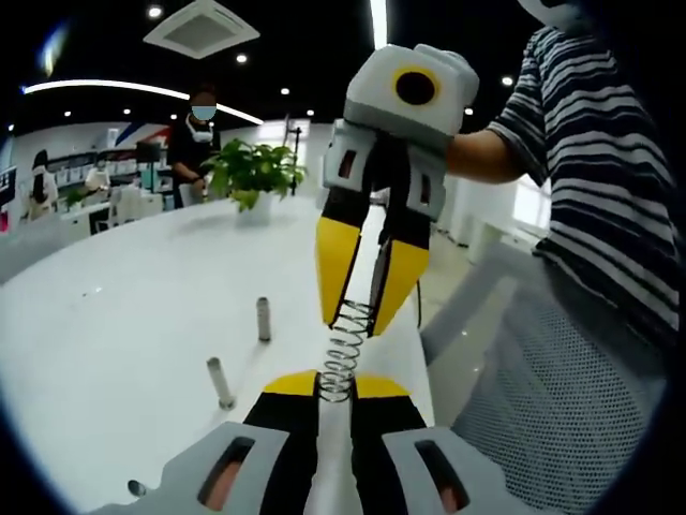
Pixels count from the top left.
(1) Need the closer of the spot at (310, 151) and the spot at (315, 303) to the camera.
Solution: The spot at (315, 303).
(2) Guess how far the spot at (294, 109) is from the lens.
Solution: Around 378 cm.
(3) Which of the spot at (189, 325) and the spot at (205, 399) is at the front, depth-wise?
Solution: The spot at (205, 399).
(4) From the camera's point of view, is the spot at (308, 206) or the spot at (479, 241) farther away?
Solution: The spot at (479, 241).
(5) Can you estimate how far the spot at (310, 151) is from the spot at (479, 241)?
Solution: Around 349 cm.
